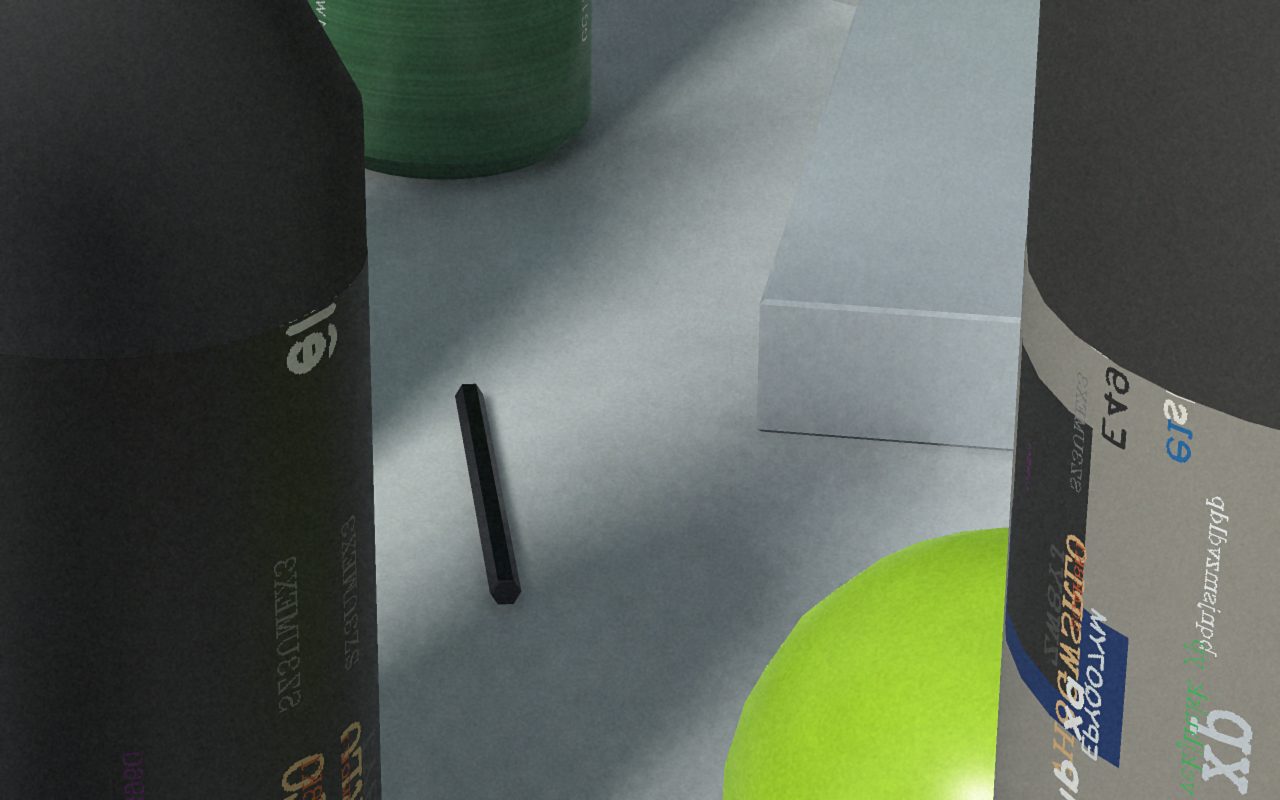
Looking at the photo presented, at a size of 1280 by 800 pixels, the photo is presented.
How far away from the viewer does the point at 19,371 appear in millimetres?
441

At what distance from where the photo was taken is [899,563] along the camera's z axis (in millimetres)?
484

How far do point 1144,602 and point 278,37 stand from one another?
0.15 meters

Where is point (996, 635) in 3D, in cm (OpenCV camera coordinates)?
(4.4, 2.9, 46.1)

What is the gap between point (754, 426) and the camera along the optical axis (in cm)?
68.6

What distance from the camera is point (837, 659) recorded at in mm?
470

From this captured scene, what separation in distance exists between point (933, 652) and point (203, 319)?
10.0 centimetres

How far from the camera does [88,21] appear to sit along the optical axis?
43.2 centimetres

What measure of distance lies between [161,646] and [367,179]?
34.6 cm

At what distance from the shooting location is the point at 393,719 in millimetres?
589

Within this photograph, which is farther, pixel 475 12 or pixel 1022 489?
pixel 475 12

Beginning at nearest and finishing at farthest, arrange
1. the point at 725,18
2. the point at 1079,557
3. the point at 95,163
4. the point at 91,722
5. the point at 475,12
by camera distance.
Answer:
the point at 1079,557 < the point at 95,163 < the point at 91,722 < the point at 475,12 < the point at 725,18

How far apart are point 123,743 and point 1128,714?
0.507ft

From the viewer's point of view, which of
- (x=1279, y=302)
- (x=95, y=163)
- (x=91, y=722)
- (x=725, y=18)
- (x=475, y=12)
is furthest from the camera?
(x=725, y=18)

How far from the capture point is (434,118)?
0.78 metres

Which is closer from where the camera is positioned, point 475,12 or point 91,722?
point 91,722

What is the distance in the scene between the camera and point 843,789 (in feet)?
1.50

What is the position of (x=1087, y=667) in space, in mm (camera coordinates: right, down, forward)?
(43, 26, 359)

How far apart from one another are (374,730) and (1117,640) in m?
0.16

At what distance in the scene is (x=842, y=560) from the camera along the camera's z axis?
25.16 inches

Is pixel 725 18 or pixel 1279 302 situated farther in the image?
pixel 725 18

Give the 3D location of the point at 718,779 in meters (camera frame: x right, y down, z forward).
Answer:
(0.012, 0.059, 0.574)

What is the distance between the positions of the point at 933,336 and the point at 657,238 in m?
0.11
